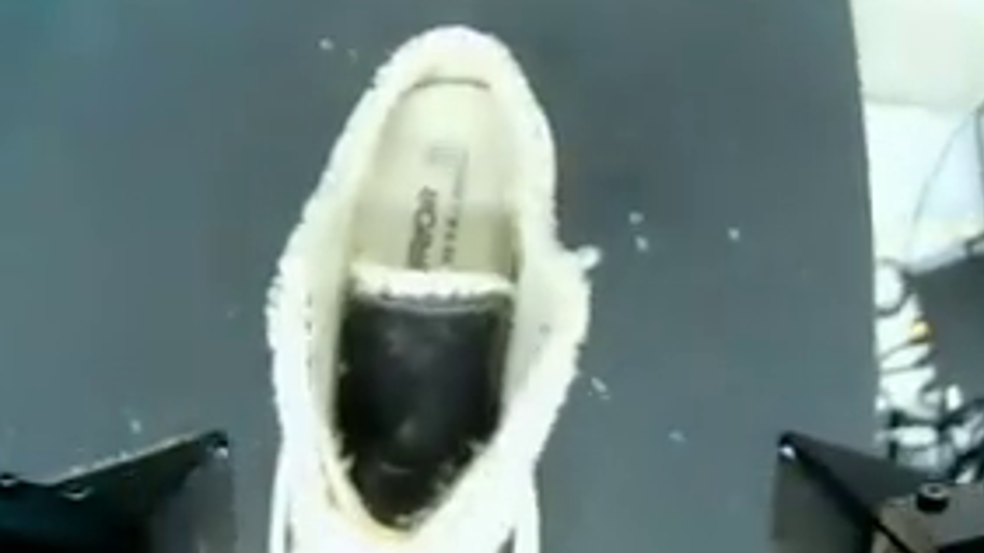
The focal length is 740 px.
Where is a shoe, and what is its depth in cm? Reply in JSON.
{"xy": [428, 295], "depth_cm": 21.9}
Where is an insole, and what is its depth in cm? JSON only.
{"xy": [435, 190], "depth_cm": 28.5}
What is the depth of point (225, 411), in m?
0.285
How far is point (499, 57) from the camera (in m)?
0.273
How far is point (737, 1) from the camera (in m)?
0.332
